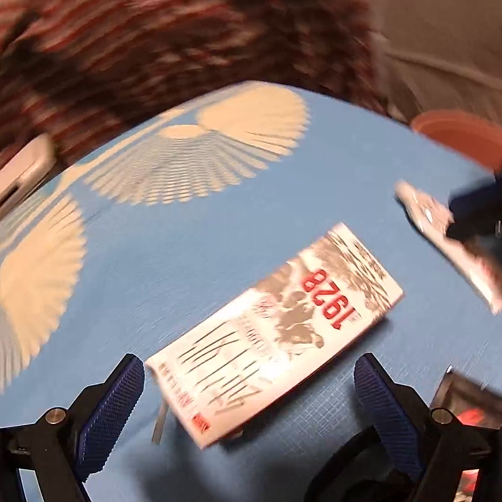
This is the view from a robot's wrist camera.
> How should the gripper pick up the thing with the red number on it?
Grip it lightly across its narrower sides so that it isn't crushed.
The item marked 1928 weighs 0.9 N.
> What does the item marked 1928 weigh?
It weighs 0.9 N.
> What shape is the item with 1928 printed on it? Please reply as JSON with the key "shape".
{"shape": "rectangular"}
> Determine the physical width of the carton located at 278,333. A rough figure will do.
48 mm
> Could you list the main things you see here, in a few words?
Printed box, blue patterned cloth, gripper fingers, striped fabric
